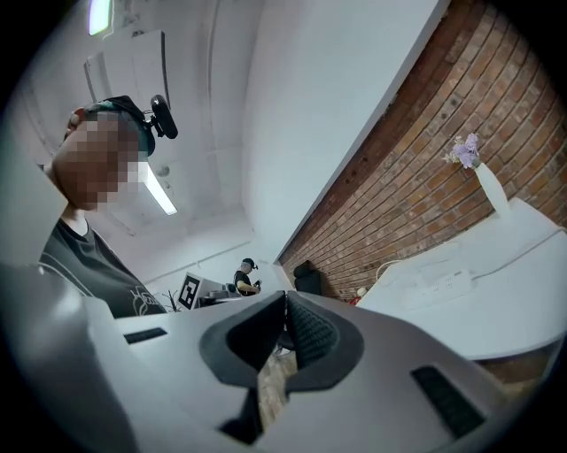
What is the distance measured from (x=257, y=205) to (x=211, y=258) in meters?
1.572

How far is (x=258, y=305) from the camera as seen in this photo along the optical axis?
0.274 ft

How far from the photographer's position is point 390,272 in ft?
2.131

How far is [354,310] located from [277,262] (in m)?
2.838

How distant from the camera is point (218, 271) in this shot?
2.550m

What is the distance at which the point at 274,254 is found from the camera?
7.825 ft

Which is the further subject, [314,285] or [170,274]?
[170,274]

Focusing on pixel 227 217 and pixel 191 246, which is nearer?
pixel 191 246

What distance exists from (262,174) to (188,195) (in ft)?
5.452

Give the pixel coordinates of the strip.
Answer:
[440,287]

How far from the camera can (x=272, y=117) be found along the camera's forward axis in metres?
1.048

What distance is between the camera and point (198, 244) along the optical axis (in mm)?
2660

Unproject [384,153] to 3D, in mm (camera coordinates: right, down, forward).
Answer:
(545, -396, 575)

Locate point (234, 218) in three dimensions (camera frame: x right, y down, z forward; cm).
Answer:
(-122.8, -16.8, 316.2)

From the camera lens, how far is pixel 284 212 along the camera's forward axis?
149.5cm

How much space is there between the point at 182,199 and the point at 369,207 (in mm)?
2948

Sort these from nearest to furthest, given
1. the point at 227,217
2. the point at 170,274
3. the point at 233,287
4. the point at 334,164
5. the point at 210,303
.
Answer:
1. the point at 210,303
2. the point at 233,287
3. the point at 334,164
4. the point at 170,274
5. the point at 227,217

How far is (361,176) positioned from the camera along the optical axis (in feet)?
2.451
